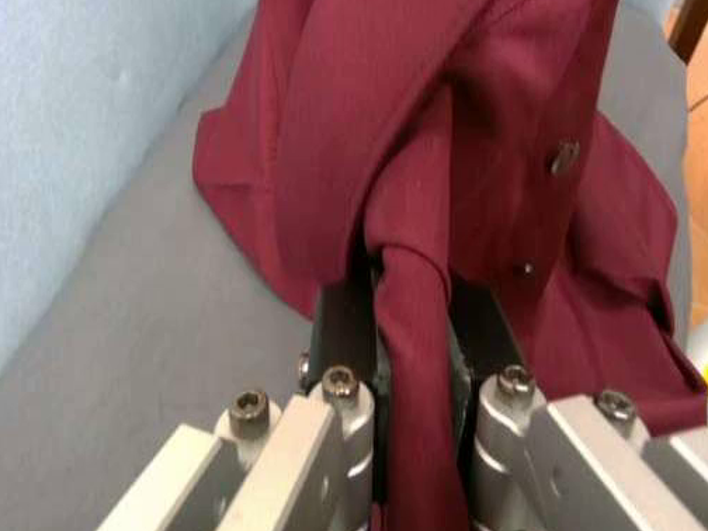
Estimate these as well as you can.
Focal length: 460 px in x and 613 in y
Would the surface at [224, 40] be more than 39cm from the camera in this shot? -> yep
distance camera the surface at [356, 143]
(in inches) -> about 4.6in
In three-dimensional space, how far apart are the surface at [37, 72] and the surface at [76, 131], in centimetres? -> about 5.8cm
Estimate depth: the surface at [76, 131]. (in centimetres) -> about 49.2cm
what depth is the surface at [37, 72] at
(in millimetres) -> about 444mm
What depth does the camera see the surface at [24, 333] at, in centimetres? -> about 47.7cm
